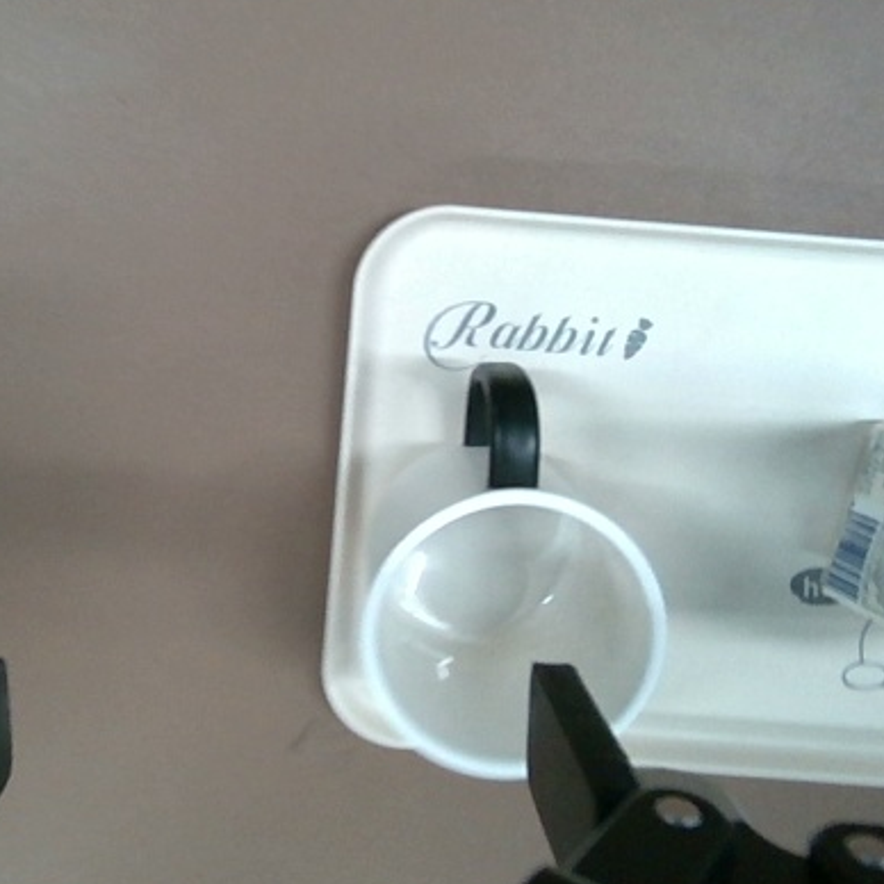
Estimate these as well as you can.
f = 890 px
Rejecting the object shown higher in the frame, which of the cup or the handle would be chosen?
(A) the handle (B) the cup
Answer:
B
Of the two upright gridlines in a rule-of-thirds overlay, which one, right or left, is more distant from the tray at <714, 367>?
(A) right (B) left
Answer:
B
Counting pixel rows from the top of the image, which of the cup or the handle has the higher row index?
(A) the cup (B) the handle
Answer:
A
